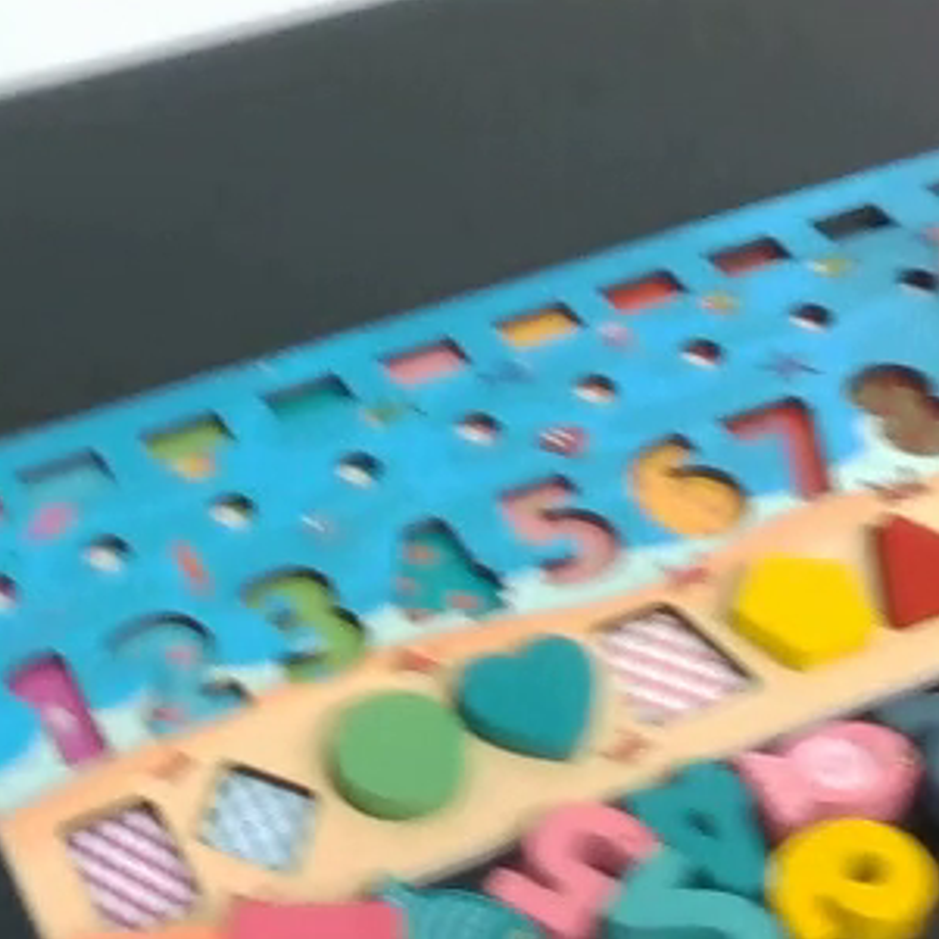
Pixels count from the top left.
### Which side of centre, right or left, is the only one the yellow pentagon is present in?
right

### Would rotating the camera to the right push the board at (x=148, y=594) further from the centre of view?
yes

### Would the yellow pentagon be right of centre in a horizontally flipped copy of this image?
no

